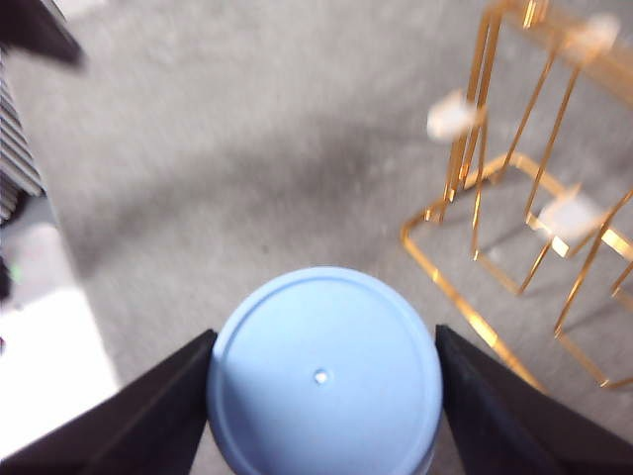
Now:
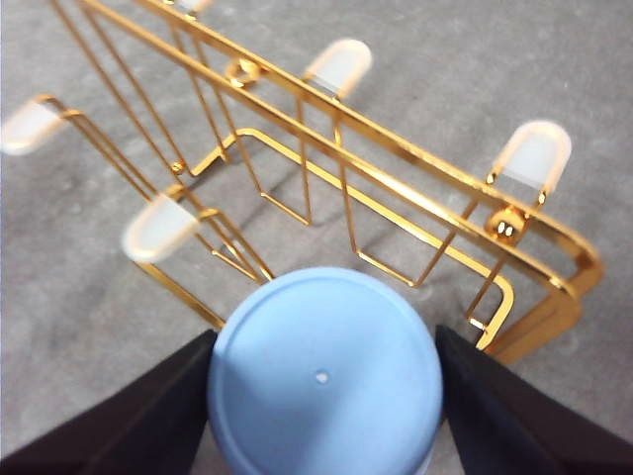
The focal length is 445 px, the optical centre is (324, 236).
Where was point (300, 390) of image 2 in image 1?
moved
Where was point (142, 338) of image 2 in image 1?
hidden
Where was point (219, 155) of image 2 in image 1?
[487, 178]
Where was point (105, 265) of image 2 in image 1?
[377, 239]
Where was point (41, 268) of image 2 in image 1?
[324, 227]
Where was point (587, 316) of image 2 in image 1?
out of view
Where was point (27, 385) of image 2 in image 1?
hidden
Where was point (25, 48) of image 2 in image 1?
[326, 50]
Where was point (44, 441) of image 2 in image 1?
on the gripper
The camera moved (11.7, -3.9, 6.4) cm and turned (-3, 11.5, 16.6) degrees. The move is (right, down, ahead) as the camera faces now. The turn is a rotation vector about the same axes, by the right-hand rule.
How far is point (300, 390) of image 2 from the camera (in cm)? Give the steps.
Match in image 1: it moved, so can't triangulate
Estimated depth: about 10.2 cm
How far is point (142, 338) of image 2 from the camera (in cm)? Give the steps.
Match in image 1: hidden, so can't triangulate
Estimated depth: about 28.4 cm
